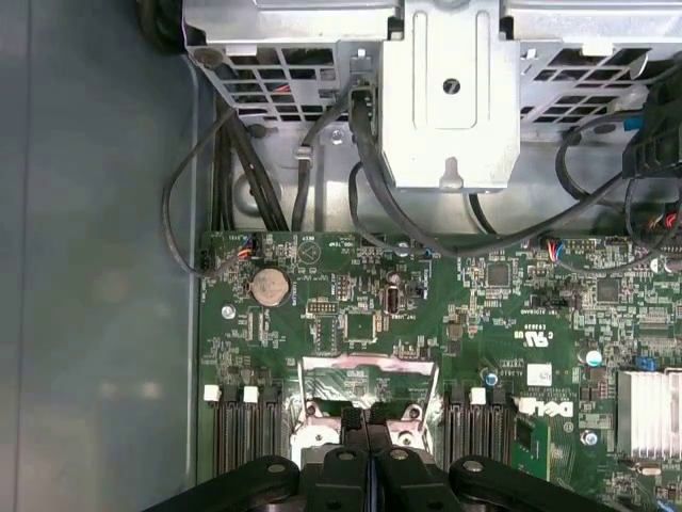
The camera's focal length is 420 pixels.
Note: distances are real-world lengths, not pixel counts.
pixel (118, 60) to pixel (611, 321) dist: 0.260 meters
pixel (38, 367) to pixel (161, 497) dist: 0.118 meters
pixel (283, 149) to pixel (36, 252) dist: 0.163 meters
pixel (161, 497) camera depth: 0.195 meters
